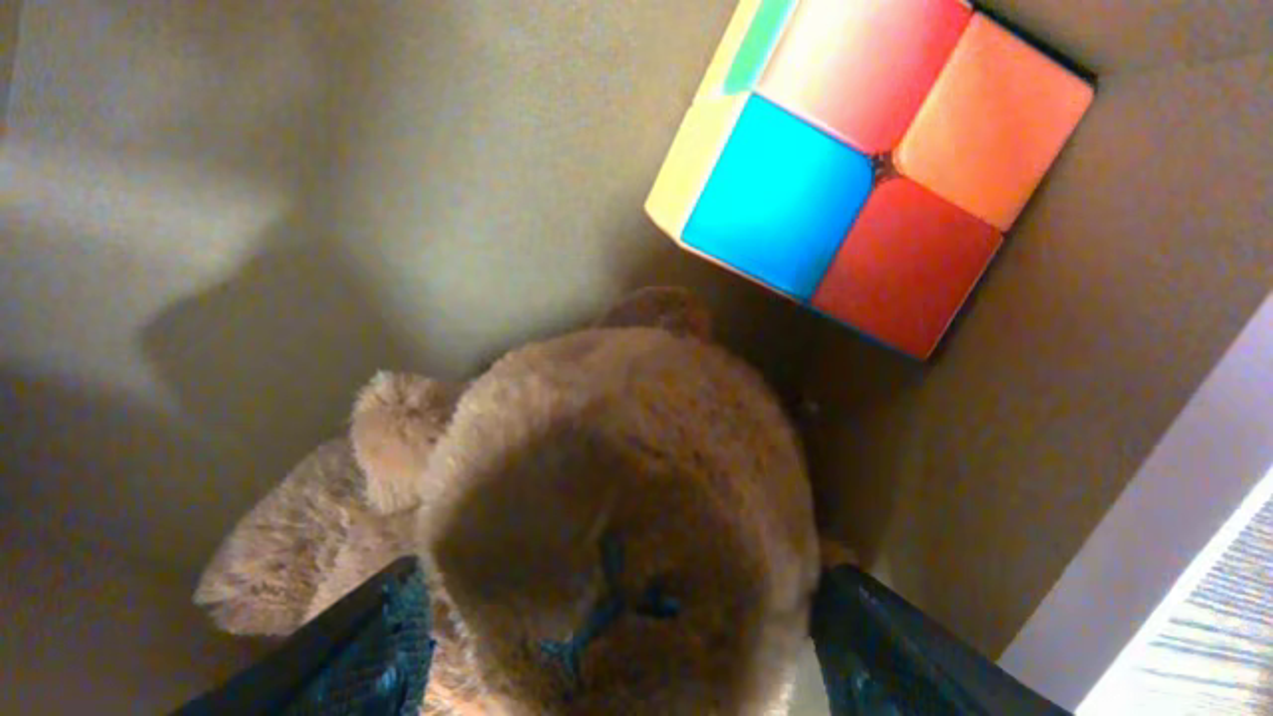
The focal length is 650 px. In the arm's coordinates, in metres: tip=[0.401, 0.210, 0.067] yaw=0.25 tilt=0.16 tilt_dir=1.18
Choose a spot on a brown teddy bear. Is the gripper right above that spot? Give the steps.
Brown teddy bear: at (597, 498)
Where the gripper would land: (629, 592)
Gap right in the image ≈ -0.005 m
Gap up in the image ≈ 0.020 m
Image right, in the arm's axes = (cos(yaw), sin(yaw)) = (cos(0.25), sin(0.25)) = (0.969, 0.247)
Image up, in the arm's axes = (-sin(yaw), cos(yaw)) = (-0.247, 0.969)
Move = gap right × image right + gap up × image up = -0.005 × (0.969, 0.247) + 0.020 × (-0.247, 0.969) = (-0.010, 0.018) m
Goal = tip + move = (0.401, 0.210) + (-0.010, 0.018) = (0.391, 0.228) m
Distance to move = √((-0.010)² + 0.018²) = 0.021 m
Lined up (within 0.02 m)? 0.021 ≥ 0.02, so no
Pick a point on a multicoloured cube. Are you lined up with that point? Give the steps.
Multicoloured cube: at (876, 170)
Where the gripper would land: (629, 592)
Gap right in the image ≈ 0.040 m
Gap up in the image ≈ 0.059 m
Image right, in the arm's axes = (cos(yaw), sin(yaw)) = (cos(0.25), sin(0.25)) = (0.969, 0.247)
Image up, in the arm's axes = (-sin(yaw), cos(yaw)) = (-0.247, 0.969)
Move = gap right × image right + gap up × image up = 0.040 × (0.969, 0.247) + 0.059 × (-0.247, 0.969) = (0.024, 0.067) m
Goal = tip + move = (0.401, 0.210) + (0.024, 0.067) = (0.425, 0.277) m
Distance to move = √(0.024² + 0.067²) = 0.071 m
Lined up (within 0.02 m)? 0.071 ≥ 0.02, so no
